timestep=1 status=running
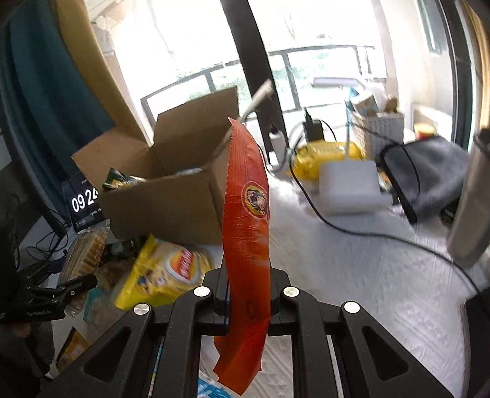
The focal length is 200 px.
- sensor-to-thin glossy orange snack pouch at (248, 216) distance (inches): 2.9
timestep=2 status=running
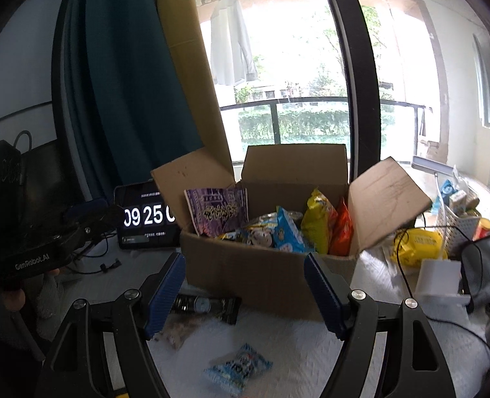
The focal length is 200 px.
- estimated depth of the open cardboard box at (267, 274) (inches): 9.9
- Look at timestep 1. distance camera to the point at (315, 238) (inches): 10.4
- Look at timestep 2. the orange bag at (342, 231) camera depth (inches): 12.4
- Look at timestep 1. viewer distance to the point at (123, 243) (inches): 11.9
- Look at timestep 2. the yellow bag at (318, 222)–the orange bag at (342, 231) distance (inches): 1.9
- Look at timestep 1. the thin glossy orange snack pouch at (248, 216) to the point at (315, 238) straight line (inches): 8.7
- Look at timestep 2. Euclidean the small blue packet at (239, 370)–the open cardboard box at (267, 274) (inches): 5.6
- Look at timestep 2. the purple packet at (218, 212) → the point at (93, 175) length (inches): 17.9
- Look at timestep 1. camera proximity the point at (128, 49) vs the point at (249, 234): point at (249, 234)
